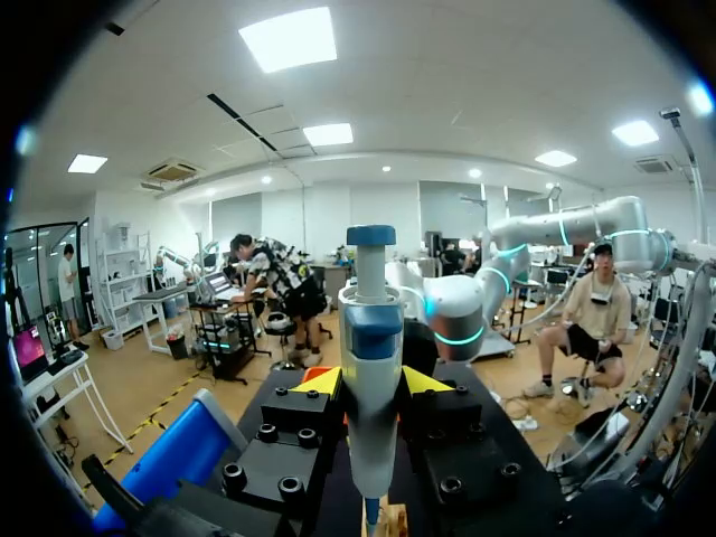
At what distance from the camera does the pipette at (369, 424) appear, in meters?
Approximately 0.087 m
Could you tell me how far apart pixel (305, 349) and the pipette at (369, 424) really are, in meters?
Approximately 2.580 m
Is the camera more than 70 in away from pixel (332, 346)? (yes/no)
Yes
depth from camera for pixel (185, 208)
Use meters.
Approximately 4.259 m
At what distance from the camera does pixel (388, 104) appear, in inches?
Approximately 79.5 in
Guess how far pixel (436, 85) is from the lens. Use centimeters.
Approximately 158.7 cm
